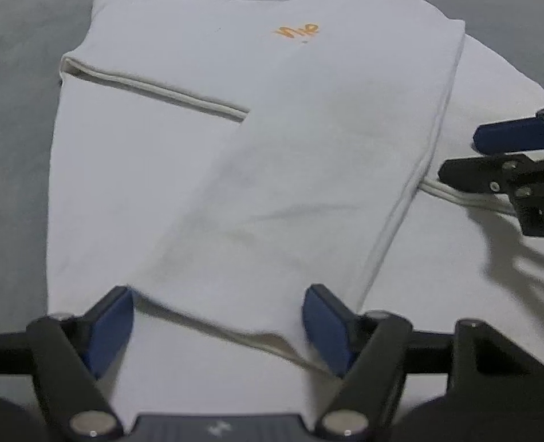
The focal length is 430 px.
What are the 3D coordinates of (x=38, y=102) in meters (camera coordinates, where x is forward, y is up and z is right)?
(0.237, 0.076, -0.149)

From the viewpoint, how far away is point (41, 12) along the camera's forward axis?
331 mm

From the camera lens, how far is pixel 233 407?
0.434ft

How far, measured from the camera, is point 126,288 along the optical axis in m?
0.14

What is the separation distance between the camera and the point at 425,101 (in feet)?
0.82

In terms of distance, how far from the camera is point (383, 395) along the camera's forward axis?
7.2 centimetres

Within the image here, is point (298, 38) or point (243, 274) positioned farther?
point (298, 38)

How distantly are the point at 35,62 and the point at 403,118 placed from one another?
0.26m

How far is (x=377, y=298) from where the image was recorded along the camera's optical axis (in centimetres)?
16.6

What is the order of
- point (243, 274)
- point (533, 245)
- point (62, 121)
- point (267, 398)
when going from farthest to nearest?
point (62, 121)
point (533, 245)
point (243, 274)
point (267, 398)

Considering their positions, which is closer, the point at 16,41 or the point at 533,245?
the point at 533,245

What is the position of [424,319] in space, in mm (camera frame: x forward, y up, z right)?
(160, -39, 61)

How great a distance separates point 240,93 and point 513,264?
176mm

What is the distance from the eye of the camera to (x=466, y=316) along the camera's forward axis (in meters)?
0.16

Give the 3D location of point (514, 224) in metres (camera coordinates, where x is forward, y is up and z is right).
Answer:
(0.199, -0.003, 0.129)

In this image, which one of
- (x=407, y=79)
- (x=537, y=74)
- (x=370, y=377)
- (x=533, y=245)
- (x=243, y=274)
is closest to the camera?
(x=370, y=377)

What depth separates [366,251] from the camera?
17.5 centimetres

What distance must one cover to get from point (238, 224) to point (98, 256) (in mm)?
60

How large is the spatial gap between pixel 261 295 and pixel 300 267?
20 millimetres

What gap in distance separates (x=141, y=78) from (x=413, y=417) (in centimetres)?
24.2

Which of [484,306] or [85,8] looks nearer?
[484,306]

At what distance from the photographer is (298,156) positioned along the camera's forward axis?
0.21 m

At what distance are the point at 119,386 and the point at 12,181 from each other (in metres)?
0.13
